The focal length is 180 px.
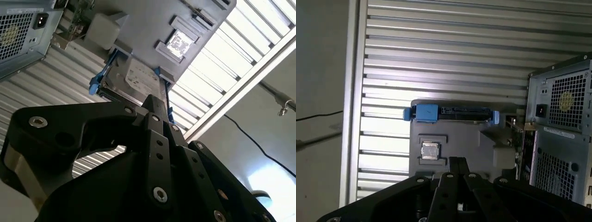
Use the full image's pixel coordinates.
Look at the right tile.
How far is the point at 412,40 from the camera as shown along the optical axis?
14.59 inches

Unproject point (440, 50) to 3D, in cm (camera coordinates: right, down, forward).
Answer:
(-0.8, -12.7, 37.2)

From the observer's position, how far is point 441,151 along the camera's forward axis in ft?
1.23

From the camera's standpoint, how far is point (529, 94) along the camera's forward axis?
370 mm

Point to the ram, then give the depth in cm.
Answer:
[466, 111], 22.5 cm

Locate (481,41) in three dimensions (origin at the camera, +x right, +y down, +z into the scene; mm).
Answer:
(76, -146, 372)

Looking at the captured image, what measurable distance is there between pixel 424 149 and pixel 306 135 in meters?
1.16

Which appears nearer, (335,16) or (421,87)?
(421,87)

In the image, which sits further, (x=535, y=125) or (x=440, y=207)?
(x=535, y=125)

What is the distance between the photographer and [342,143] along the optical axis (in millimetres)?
376

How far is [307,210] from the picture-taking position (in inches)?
47.27

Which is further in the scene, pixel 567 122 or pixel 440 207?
pixel 567 122

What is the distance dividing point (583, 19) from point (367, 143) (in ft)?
1.68

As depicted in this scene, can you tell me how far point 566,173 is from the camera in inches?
9.70

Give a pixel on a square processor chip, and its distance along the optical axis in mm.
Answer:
(429,151), 363 mm

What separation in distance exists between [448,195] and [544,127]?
27.0 cm

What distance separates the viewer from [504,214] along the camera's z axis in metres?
0.07

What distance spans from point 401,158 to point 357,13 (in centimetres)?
30.8

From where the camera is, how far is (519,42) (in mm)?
372
